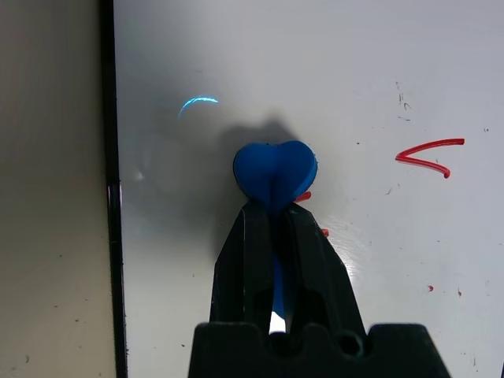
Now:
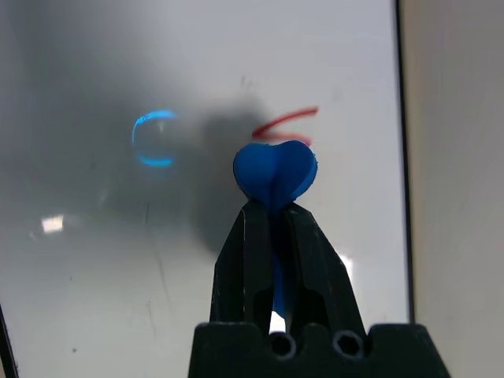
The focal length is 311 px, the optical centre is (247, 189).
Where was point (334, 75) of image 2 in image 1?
[484, 101]
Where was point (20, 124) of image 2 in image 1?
[157, 104]
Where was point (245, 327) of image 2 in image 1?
on the gripper
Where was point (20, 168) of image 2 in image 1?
[148, 150]
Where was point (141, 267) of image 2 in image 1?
hidden
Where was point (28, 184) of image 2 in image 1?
[154, 169]
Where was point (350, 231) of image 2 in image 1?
[461, 266]
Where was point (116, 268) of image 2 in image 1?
hidden
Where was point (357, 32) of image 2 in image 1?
out of view
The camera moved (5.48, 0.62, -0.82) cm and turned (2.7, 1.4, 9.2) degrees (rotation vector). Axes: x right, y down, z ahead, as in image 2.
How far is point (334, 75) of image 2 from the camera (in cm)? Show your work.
In image 1: (484, 101)
Lens distortion: small
Corrected for the turn = (484, 101) rotated by (-2.7, -1.4, -9.2) degrees = (454, 83)
Parallax in x = 454 - 334 = 120 px
Pixels from centre = 454 - 247 = 207 px
Depth = (focal length * move right - pixels from centre * move ahead) / parallax = (311 * 5.48 - 207 * (-0.82)) / 120 = (1704.28 - (-169.74)) / 120 = 1874.02 / 120 = 15.6 cm
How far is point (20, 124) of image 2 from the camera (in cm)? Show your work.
In image 1: (157, 104)
Lens distortion: small
Corrected for the turn = (157, 104) rotated by (-2.7, -1.4, -9.2) degrees = (138, 135)
Parallax in x = 138 - 20 = 118 px
Pixels from centre = 138 - 247 = -109 px
Depth = (focal length * move right - pixels from centre * move ahead) / parallax = (311 * 5.48 - (-109) * (-0.82)) / 118 = (1704.28 - 89.38) / 118 = 1614.9 / 118 = 13.7 cm
